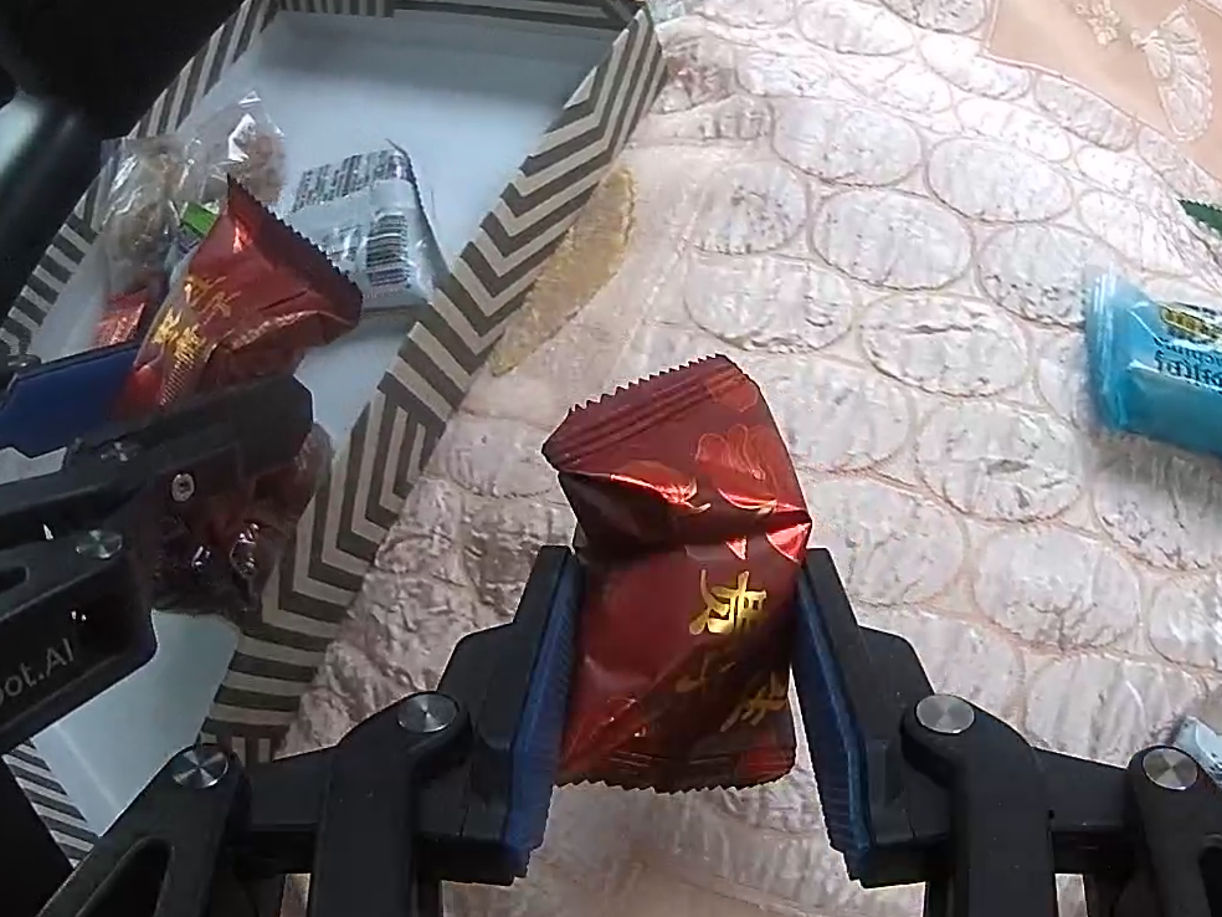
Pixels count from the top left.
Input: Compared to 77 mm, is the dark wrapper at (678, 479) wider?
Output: No
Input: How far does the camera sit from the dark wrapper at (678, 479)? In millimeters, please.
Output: 115 mm
